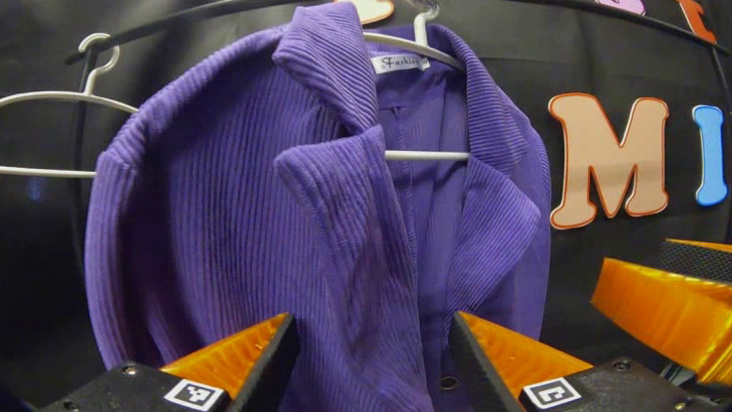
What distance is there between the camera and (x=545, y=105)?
1.582 ft

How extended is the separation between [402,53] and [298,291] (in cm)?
19.2

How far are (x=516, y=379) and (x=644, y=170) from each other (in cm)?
64.2

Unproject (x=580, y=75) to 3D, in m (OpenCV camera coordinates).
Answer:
(0.420, -0.275, 0.464)

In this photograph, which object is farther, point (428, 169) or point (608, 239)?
point (608, 239)

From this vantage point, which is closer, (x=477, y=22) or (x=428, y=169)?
(x=428, y=169)

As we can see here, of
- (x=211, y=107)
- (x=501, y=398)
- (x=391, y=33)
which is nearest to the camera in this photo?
(x=501, y=398)

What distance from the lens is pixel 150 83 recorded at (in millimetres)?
437

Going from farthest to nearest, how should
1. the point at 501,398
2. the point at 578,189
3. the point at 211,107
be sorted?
1. the point at 578,189
2. the point at 211,107
3. the point at 501,398

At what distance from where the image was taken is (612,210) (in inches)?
19.01

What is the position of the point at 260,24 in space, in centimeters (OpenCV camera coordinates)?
(-25.9, -48.6, 61.3)

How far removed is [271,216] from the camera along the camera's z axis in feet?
0.428

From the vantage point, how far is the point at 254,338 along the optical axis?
11.6cm

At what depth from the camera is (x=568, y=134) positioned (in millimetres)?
470

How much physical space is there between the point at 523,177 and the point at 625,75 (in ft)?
1.773

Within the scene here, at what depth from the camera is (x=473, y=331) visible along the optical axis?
4.94 inches

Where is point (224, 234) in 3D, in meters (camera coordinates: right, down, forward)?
(-0.060, 0.015, 0.127)

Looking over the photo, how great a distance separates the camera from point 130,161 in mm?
93

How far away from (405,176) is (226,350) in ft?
0.561

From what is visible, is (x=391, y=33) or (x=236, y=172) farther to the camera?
(x=391, y=33)

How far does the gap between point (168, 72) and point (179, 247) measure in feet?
1.804

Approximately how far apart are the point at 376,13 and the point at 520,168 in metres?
0.561

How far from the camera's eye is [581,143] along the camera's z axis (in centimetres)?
46.7
